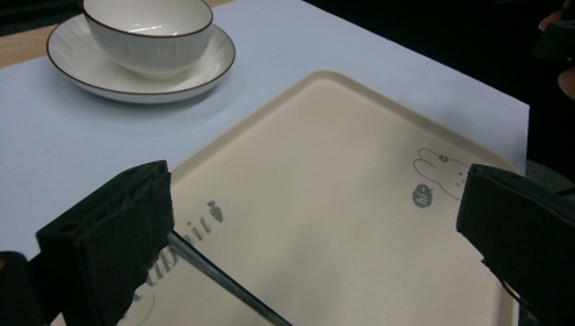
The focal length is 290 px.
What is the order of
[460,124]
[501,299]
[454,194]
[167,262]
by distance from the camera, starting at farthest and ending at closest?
[460,124] > [454,194] > [501,299] > [167,262]

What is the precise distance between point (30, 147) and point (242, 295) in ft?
0.675

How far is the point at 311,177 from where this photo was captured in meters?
0.269

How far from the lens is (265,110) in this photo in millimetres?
308

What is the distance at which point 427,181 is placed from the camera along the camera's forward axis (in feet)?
0.969

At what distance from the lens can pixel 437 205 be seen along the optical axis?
27.6 centimetres

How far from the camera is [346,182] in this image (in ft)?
0.895

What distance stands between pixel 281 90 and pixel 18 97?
0.256m

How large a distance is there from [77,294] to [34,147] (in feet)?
0.798

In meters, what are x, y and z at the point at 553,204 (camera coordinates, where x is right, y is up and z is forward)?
(0.058, -0.009, 0.063)

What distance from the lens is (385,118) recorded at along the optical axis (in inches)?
13.89

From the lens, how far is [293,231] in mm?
228

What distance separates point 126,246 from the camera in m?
0.066

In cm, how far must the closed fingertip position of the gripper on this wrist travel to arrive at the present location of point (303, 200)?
14.0

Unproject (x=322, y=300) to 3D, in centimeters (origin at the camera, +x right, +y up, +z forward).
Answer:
(2.4, -9.2, 19.6)

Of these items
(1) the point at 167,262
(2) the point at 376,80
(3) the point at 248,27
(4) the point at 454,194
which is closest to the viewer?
(1) the point at 167,262

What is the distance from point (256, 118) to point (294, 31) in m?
0.243

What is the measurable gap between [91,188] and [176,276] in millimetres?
99

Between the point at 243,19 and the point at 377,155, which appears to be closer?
the point at 377,155

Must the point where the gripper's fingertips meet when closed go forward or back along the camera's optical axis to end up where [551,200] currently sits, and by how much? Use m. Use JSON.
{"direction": "back", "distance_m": 0.048}

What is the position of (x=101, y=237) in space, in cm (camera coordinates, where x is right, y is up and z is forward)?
(-3.7, -1.5, 5.8)

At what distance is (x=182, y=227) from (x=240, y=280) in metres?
0.057

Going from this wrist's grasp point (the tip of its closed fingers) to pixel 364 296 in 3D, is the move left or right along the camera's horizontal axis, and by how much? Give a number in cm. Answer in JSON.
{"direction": "right", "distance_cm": 4.4}

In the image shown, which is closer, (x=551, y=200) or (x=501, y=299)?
(x=551, y=200)

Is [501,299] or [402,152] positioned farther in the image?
[402,152]

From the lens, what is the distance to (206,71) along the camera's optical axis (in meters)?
0.328

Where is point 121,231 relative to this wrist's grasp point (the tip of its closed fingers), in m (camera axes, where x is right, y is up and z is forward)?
(-0.047, -0.009, -0.048)
